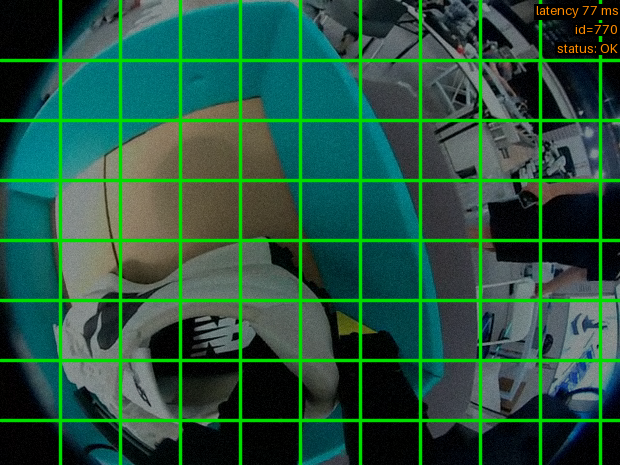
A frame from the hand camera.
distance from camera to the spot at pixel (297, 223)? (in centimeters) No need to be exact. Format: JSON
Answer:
{"answer_cm": 21}
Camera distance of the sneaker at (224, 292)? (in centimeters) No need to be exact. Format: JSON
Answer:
{"answer_cm": 7}
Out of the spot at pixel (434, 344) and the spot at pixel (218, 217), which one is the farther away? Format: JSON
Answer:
{"answer": "spot at pixel (218, 217)"}
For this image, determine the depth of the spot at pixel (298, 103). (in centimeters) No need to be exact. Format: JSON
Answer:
{"answer_cm": 13}
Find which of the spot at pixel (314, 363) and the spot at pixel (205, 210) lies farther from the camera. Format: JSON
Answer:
{"answer": "spot at pixel (205, 210)"}
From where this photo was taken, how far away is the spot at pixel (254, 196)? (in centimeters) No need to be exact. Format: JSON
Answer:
{"answer_cm": 19}
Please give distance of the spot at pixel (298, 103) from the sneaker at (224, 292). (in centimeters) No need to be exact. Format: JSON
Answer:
{"answer_cm": 13}
